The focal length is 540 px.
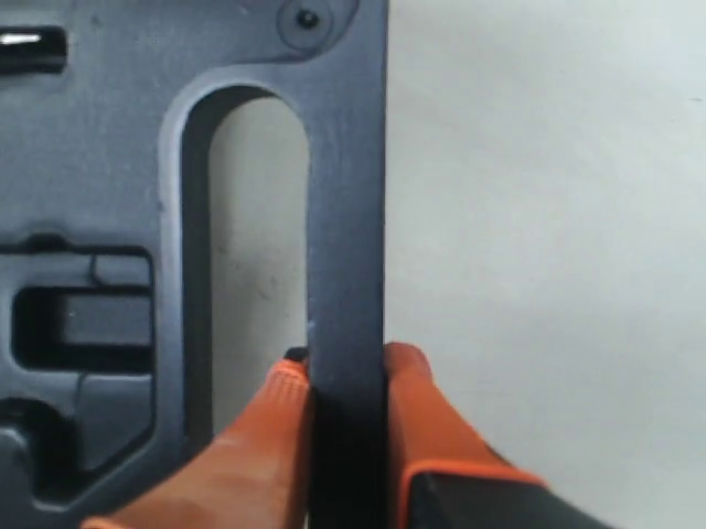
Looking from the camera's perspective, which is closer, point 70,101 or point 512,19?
point 70,101

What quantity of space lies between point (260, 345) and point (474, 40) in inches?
6.17

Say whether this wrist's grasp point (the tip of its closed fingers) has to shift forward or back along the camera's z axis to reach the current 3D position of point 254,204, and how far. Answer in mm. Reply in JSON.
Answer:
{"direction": "forward", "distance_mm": 90}

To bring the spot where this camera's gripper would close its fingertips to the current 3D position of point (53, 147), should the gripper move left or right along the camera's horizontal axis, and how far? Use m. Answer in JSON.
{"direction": "left", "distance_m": 0.066}

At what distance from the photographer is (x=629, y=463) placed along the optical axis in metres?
0.282

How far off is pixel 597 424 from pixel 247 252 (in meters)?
0.195

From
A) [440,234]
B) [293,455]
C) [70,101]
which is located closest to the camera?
[293,455]

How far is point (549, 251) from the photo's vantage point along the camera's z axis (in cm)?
25.6

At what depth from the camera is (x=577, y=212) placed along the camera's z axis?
0.849ft

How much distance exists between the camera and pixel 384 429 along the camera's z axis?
104 millimetres

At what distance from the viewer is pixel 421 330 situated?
23.7 centimetres

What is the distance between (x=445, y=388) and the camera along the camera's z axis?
24.3cm

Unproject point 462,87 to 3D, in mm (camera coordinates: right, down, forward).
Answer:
(48, -66, 234)

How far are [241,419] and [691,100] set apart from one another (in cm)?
28.5

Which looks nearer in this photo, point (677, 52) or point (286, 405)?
point (286, 405)

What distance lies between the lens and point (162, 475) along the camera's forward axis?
116mm

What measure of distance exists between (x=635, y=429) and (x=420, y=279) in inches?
5.85

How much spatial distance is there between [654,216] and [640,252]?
0.065ft

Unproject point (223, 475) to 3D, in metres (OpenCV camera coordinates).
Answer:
(-0.016, 0.030, 0.070)

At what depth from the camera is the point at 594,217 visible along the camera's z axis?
0.860ft

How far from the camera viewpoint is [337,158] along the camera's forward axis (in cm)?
9.8

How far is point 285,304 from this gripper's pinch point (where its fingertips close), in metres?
0.101

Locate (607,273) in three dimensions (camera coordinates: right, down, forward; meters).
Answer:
(0.125, 0.016, 0.268)

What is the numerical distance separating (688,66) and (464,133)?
131 millimetres

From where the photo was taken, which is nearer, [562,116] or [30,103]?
[30,103]

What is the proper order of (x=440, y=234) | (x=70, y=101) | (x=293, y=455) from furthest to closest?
(x=440, y=234) > (x=70, y=101) > (x=293, y=455)

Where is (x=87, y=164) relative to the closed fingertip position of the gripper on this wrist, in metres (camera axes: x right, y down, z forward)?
(-0.058, -0.049, 0.001)
